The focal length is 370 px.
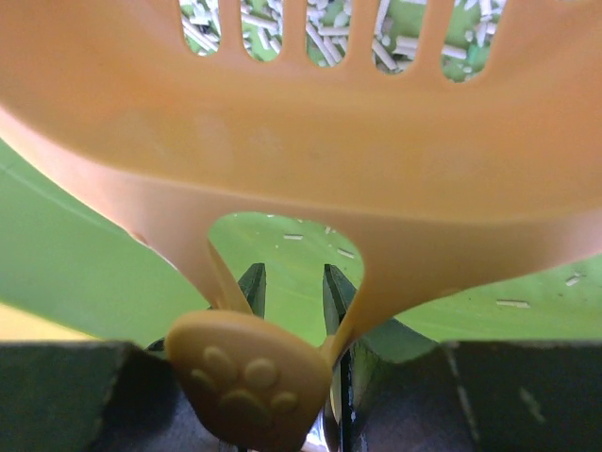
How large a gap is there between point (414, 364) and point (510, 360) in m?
0.01

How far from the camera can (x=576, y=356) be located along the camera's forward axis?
0.03 meters

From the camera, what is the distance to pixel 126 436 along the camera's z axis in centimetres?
3.5

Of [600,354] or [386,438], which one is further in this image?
[386,438]

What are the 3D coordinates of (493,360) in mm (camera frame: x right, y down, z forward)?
(18, 12, 33)

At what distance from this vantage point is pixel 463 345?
0.03 meters

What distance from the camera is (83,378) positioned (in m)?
0.03

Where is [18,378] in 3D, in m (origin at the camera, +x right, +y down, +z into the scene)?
(-0.025, 0.014, 0.032)

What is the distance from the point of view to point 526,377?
0.107 ft

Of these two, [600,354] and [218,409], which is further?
[218,409]

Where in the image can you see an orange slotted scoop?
(301, 142)

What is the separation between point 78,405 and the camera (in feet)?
0.10

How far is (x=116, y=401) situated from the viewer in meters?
0.03

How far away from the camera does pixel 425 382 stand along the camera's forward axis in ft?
0.14

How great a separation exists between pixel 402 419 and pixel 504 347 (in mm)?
23
